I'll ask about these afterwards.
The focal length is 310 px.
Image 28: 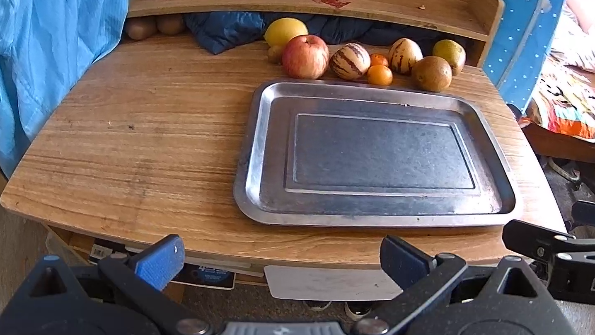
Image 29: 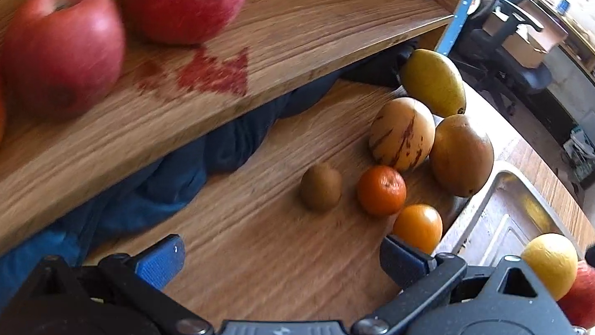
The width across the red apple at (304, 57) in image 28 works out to 62mm.
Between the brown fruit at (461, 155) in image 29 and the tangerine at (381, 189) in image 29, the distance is 71mm.
